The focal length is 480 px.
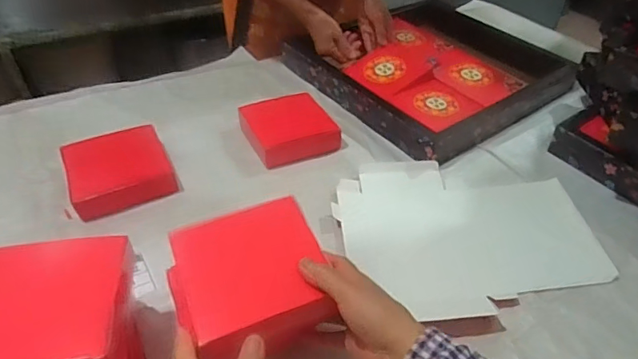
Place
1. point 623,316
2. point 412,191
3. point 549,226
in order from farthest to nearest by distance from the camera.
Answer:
point 412,191, point 549,226, point 623,316

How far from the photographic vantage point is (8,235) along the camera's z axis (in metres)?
0.66

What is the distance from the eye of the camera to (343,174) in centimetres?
70.6

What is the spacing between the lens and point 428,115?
0.77 metres

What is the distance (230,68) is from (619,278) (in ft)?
2.48

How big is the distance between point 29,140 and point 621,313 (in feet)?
2.83

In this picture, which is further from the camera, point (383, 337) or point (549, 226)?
point (549, 226)

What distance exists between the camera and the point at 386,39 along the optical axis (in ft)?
2.91

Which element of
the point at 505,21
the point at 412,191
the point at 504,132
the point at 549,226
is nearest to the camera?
the point at 549,226

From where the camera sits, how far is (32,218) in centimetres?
67.8

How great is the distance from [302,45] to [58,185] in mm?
458

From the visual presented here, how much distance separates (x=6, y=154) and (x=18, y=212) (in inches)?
4.98

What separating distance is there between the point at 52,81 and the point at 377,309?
5.188 feet

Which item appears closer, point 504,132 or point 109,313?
point 109,313

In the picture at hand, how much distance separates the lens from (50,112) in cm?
83.9

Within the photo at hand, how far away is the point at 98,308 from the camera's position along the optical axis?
1.438 ft

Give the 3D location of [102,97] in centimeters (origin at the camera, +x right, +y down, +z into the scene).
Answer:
(-36.5, -14.2, 86.2)

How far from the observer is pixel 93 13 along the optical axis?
161.6 centimetres

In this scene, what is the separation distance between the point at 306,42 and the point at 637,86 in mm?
549

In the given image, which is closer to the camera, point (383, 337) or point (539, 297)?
point (383, 337)

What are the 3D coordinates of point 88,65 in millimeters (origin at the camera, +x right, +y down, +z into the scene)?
(-761, -384, 1686)

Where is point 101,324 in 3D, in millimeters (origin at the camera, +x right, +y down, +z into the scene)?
(-181, 122, 430)

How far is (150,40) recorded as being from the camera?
68.60 inches
